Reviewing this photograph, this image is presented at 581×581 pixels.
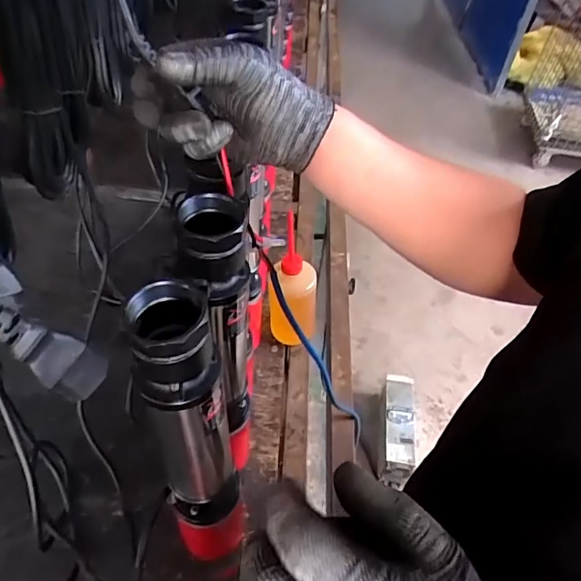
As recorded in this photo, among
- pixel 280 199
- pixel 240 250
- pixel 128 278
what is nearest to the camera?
pixel 240 250

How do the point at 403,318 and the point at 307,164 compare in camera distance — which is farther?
the point at 403,318

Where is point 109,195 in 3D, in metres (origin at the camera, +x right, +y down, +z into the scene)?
(-0.382, -0.201, 1.052)

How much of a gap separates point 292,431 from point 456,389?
117.9cm

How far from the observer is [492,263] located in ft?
1.566

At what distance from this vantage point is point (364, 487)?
24.2 cm

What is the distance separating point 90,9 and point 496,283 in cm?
54.7

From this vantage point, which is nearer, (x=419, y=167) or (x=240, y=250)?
(x=240, y=250)

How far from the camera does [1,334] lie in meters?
0.196

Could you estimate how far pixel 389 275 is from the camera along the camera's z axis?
2.020m

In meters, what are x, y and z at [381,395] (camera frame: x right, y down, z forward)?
(0.301, 0.346, 1.650)

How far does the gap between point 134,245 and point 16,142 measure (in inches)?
19.40

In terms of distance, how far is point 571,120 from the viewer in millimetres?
2429

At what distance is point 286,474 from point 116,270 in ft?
1.664

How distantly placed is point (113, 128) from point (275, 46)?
0.458 m

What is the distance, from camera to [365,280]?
1967 millimetres

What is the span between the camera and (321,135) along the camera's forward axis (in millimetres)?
413

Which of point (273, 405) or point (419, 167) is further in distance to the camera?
point (273, 405)

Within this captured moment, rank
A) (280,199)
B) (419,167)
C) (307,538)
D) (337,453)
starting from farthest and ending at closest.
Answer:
(280,199)
(337,453)
(419,167)
(307,538)

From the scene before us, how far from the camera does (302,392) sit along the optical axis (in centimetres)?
78.4

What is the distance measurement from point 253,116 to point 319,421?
1.416 m

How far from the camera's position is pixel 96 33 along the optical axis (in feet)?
2.018

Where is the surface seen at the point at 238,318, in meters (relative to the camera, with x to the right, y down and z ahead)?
(-0.046, 0.025, 0.441)
